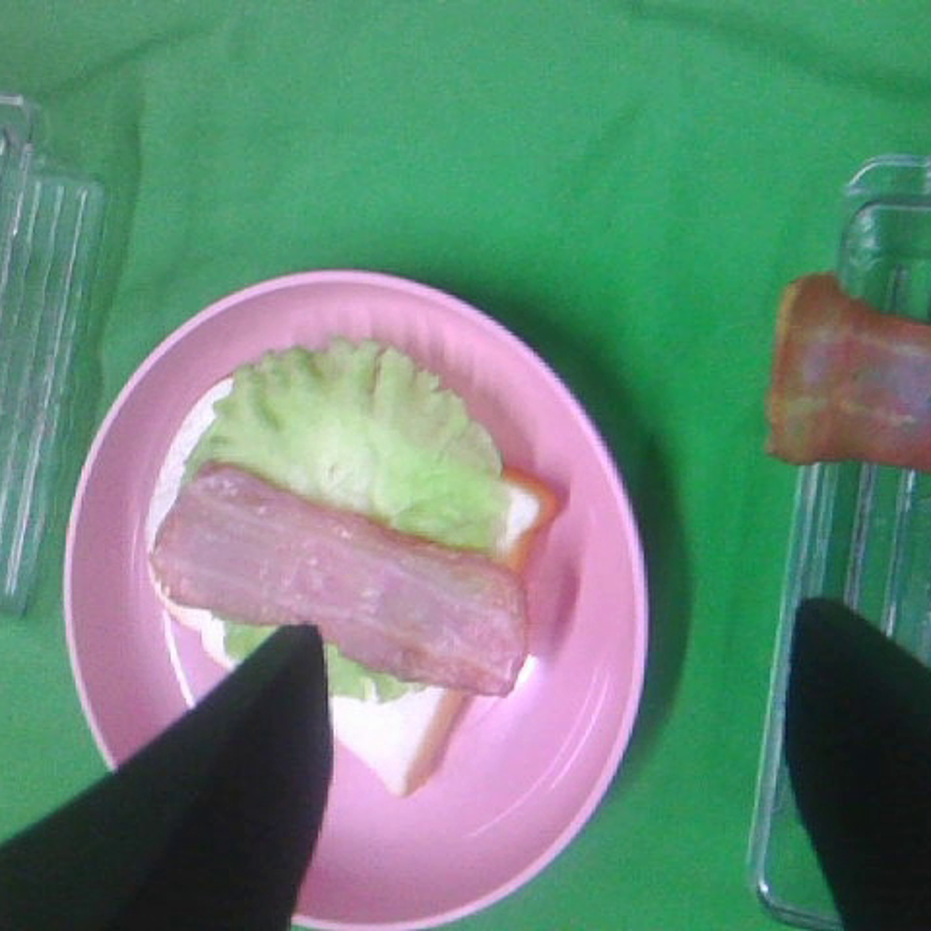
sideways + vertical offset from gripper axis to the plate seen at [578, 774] 0.015 metres to the right and 0.135 metres down
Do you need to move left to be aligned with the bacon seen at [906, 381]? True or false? False
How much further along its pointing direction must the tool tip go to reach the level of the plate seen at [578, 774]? ~0.141 metres
